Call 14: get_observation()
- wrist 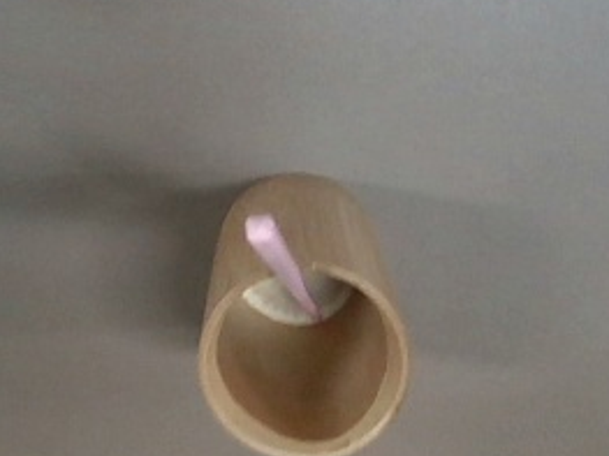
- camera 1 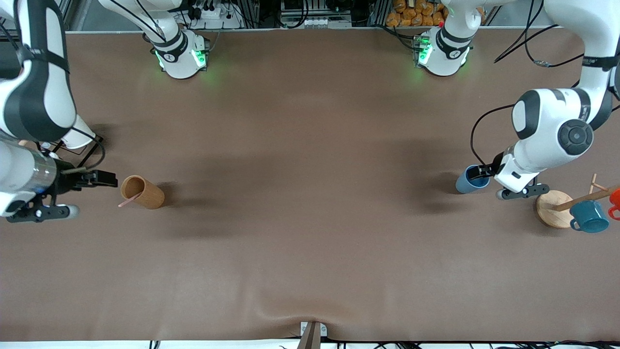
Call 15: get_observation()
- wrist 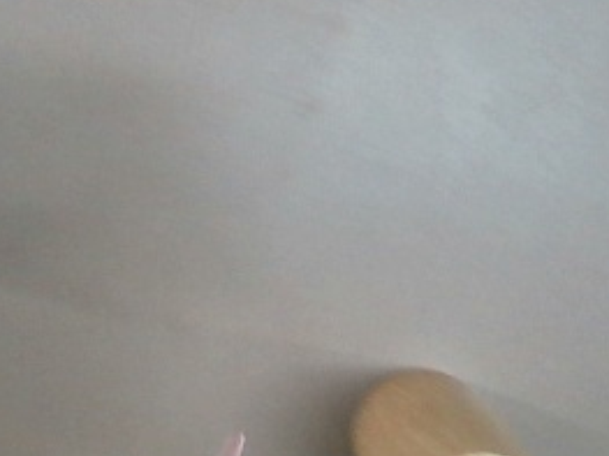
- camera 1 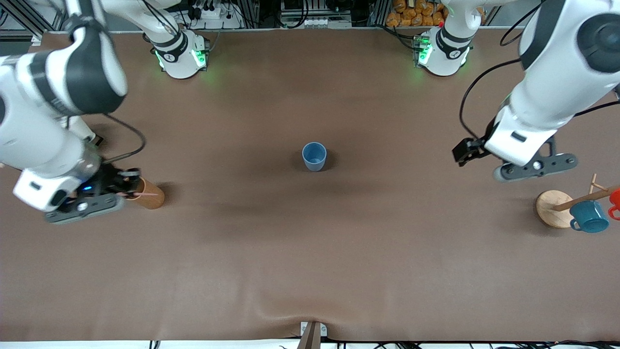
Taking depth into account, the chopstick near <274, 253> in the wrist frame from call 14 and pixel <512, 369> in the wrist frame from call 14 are 8.0 inches apart.
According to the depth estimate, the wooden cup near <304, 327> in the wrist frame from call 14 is 17.6 inches from the camera.
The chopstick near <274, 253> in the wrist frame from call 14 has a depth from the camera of 12.9 inches.
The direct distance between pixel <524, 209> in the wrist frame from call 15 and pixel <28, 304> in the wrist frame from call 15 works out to 11.3 inches.
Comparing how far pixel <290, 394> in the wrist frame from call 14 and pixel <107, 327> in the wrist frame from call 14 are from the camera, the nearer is pixel <290, 394> in the wrist frame from call 14.
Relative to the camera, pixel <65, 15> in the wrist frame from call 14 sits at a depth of 16.2 inches.
